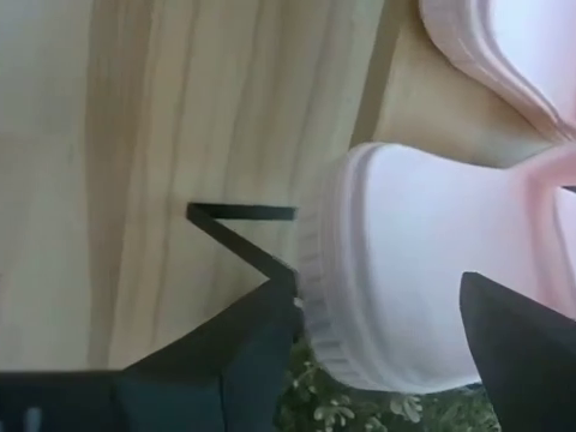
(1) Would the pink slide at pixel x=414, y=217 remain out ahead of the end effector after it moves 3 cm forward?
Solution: No
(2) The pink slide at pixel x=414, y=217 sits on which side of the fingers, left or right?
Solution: Right
